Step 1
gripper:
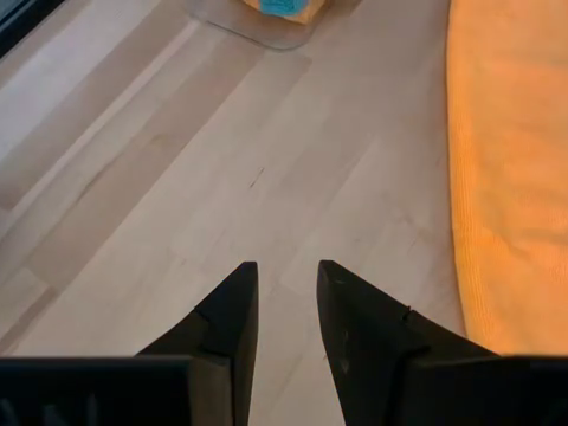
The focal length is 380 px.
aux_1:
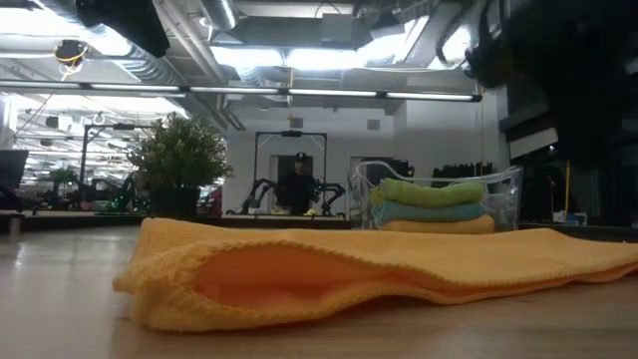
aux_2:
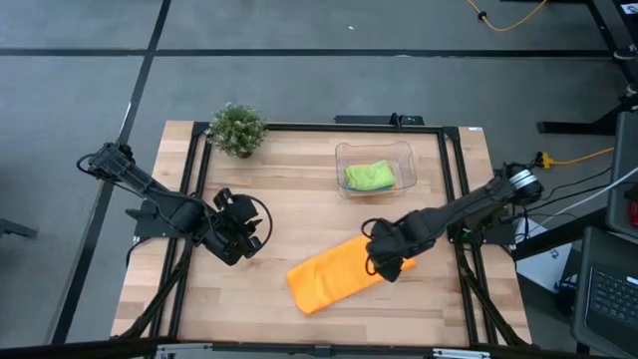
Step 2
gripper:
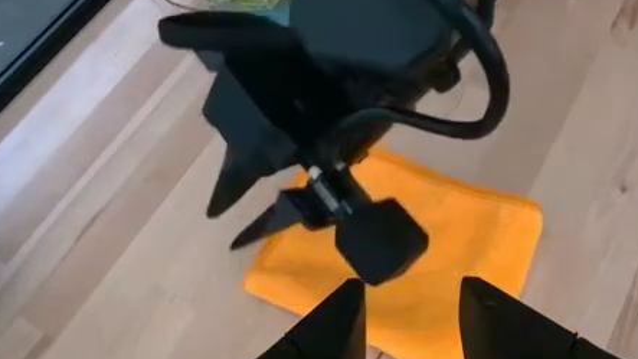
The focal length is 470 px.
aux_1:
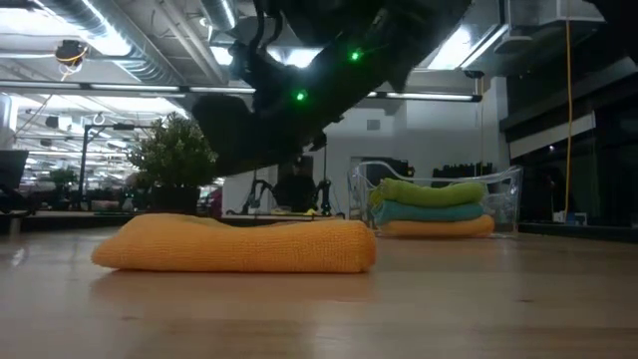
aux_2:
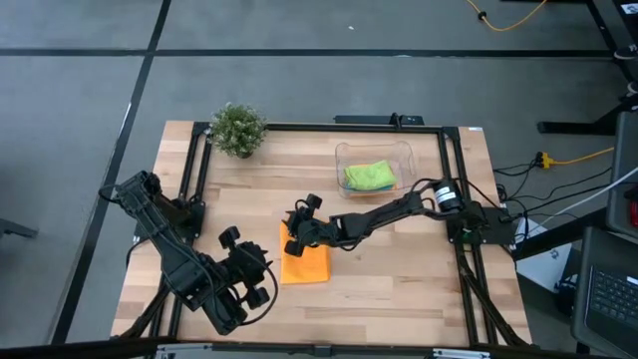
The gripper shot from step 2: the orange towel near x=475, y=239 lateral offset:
right 8 cm
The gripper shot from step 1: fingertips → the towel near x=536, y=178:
32 cm
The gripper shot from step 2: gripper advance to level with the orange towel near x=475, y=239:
25 cm
